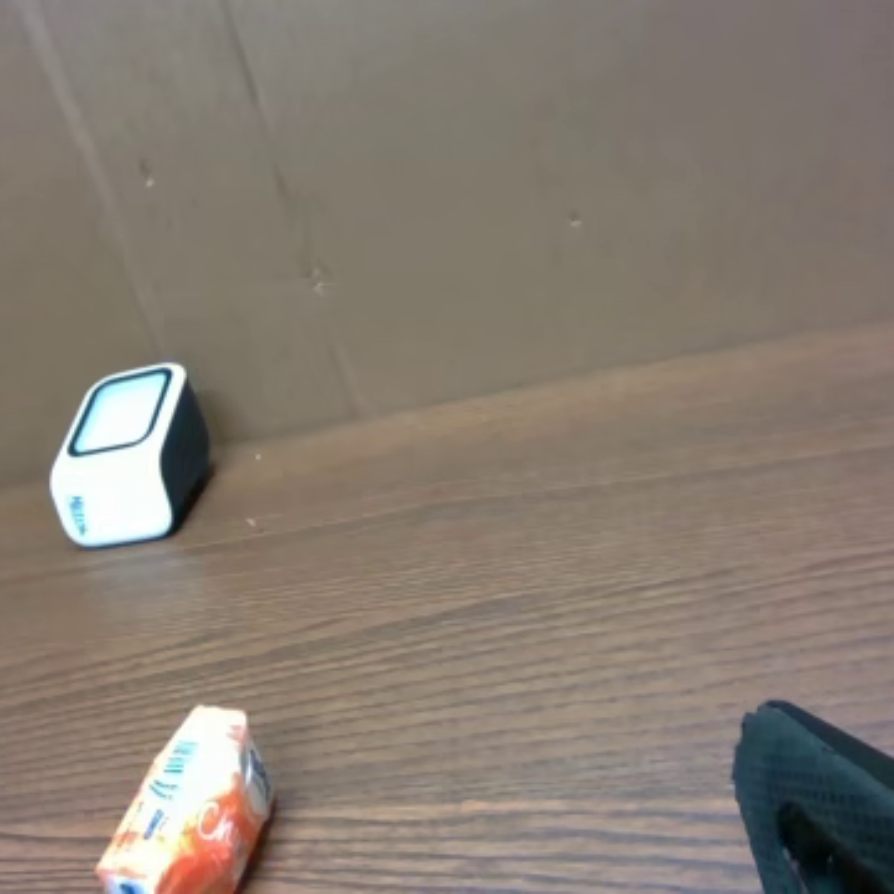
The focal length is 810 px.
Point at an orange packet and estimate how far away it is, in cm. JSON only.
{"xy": [194, 820], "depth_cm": 27.9}
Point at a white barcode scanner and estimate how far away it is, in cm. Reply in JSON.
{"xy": [127, 475], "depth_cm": 55.5}
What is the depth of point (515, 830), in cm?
28.8
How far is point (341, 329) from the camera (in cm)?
63.5
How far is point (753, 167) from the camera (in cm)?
52.8
